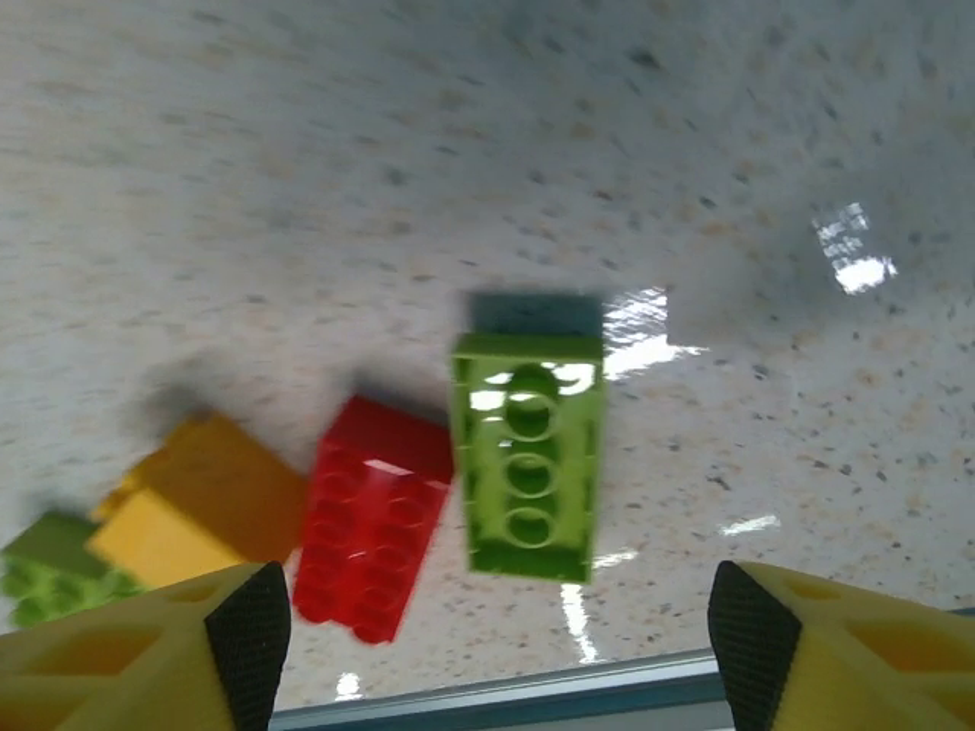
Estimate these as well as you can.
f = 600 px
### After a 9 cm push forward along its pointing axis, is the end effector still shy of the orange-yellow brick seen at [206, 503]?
no

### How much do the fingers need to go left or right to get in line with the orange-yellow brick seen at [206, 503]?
6.9 cm left

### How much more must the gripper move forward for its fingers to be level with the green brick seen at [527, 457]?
~4.5 cm

